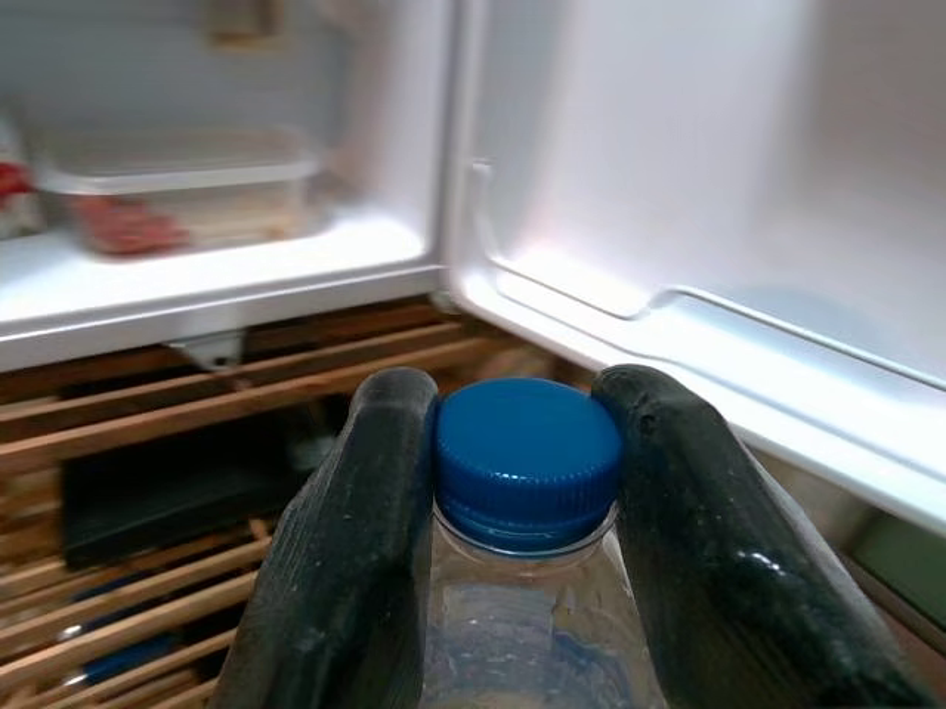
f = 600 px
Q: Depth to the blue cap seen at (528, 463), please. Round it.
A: Around 0.08 m
